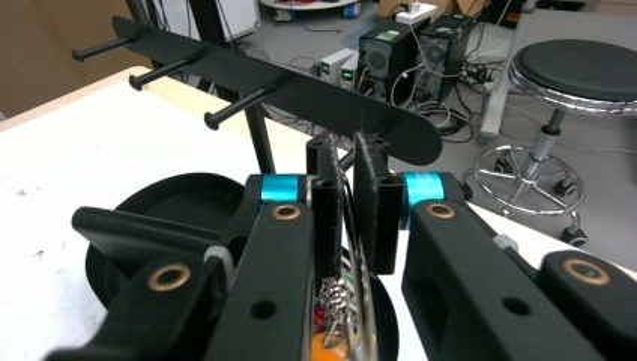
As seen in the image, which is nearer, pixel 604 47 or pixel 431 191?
pixel 431 191

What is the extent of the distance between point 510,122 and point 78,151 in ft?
5.334

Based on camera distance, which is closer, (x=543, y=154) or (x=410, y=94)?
(x=543, y=154)

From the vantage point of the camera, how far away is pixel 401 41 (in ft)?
4.642

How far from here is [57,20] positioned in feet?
4.945

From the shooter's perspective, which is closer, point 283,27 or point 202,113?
point 202,113

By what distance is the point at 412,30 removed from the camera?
145.1 cm

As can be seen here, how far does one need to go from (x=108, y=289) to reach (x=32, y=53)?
1806 millimetres

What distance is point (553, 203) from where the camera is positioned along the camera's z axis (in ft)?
3.728

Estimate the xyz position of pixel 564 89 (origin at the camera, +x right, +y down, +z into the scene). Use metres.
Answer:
(0.548, -0.202, 0.722)

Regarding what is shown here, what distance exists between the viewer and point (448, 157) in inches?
54.17

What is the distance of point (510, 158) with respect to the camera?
50.41 inches

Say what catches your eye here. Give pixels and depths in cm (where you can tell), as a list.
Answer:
- thin wire ring (352, 236)
- peg rail (316, 97): 15.9 cm
- round stool (574, 71): 75.2 cm

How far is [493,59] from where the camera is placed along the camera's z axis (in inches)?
74.90

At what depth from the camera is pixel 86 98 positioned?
1.852ft

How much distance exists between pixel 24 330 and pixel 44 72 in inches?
70.49

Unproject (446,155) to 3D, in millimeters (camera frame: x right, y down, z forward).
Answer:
(545, -104, 1383)

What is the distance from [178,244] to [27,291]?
201mm
